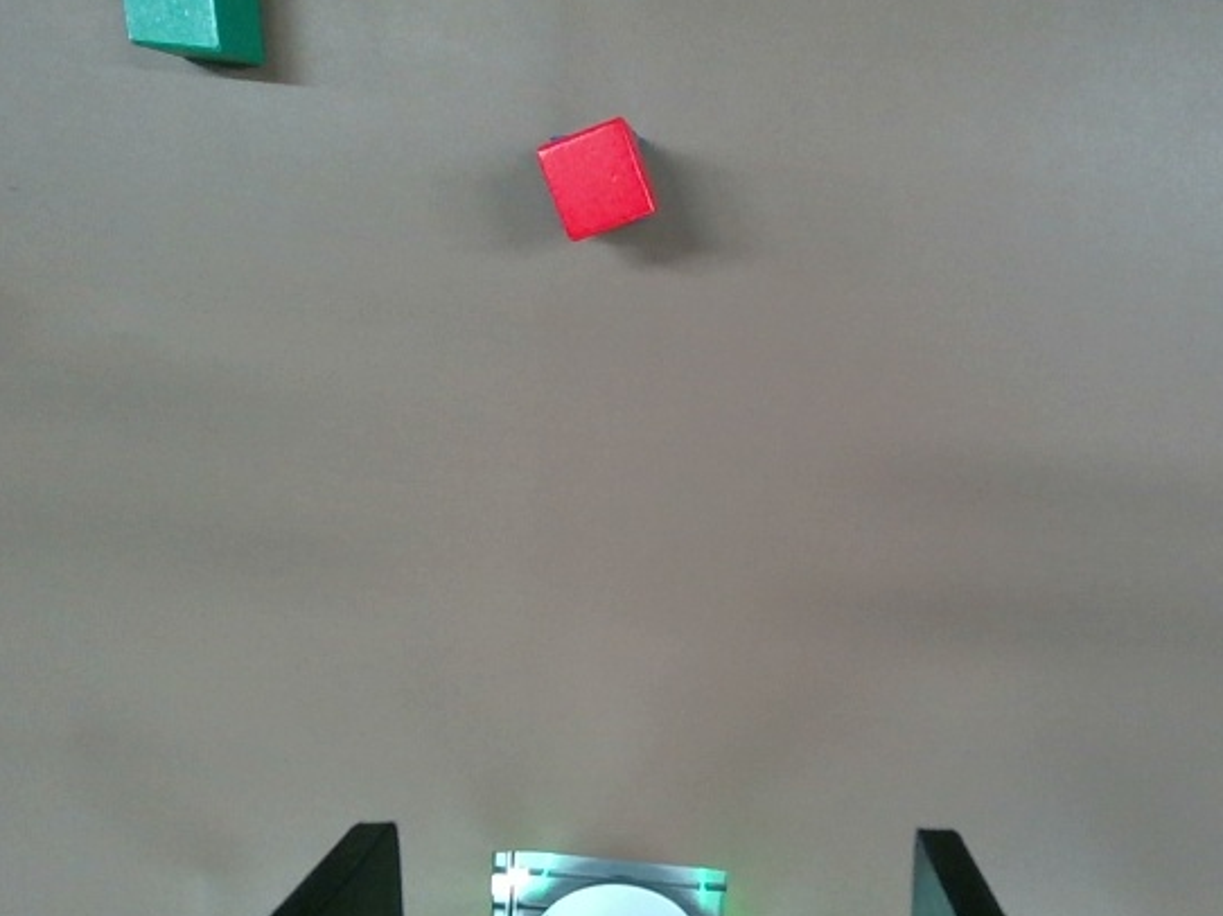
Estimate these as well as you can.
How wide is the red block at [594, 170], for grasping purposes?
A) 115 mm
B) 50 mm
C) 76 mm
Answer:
B) 50 mm
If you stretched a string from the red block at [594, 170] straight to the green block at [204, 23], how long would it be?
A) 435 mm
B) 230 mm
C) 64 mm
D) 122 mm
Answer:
B) 230 mm
